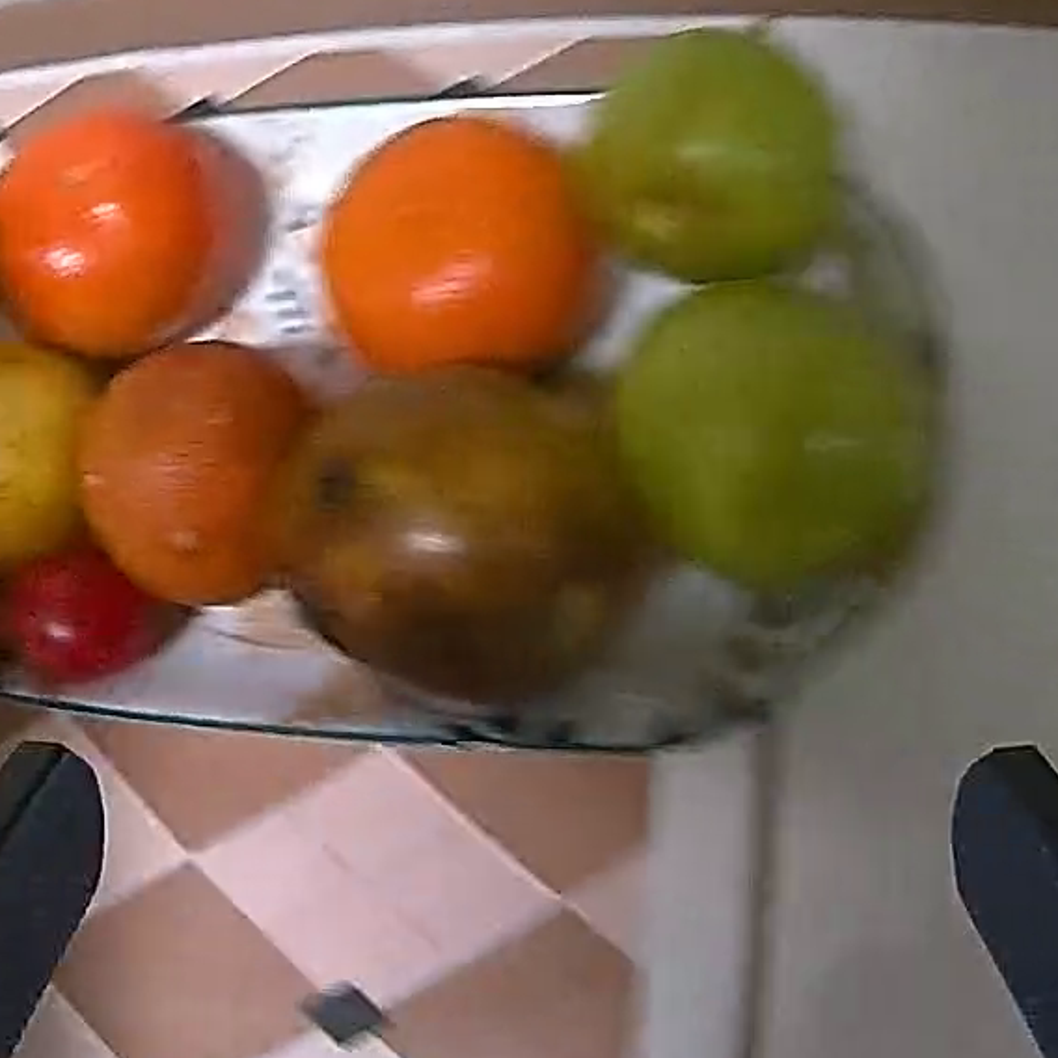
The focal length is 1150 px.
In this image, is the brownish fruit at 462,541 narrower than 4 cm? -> no
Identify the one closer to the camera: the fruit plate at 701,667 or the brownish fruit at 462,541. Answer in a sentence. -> The brownish fruit sits closer.
